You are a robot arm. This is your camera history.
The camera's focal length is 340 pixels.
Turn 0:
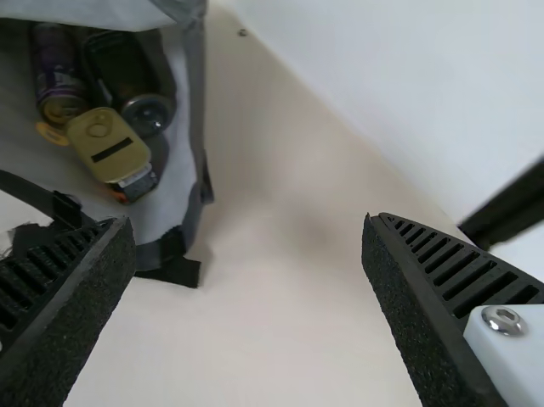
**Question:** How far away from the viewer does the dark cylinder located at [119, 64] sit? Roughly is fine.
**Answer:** approximately 37 centimetres

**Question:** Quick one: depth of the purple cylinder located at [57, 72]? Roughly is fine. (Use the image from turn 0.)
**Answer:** approximately 37 centimetres

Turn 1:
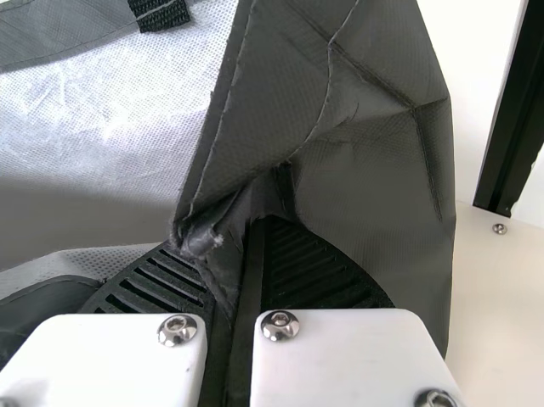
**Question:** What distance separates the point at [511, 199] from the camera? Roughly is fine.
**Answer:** approximately 36 centimetres

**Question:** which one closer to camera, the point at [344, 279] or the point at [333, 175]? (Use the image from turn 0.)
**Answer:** the point at [344, 279]

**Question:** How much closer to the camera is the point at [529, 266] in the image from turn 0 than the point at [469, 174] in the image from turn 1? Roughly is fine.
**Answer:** 6 centimetres

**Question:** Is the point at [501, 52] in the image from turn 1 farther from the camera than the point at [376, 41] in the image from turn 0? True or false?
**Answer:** false

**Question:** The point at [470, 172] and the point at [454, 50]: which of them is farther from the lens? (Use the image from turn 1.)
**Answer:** the point at [470, 172]

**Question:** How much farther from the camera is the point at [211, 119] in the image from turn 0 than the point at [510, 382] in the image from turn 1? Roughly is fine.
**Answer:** 12 centimetres

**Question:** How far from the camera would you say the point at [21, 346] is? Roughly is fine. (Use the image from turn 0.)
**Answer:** approximately 6 centimetres

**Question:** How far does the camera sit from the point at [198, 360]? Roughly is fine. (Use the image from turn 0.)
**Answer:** approximately 29 centimetres

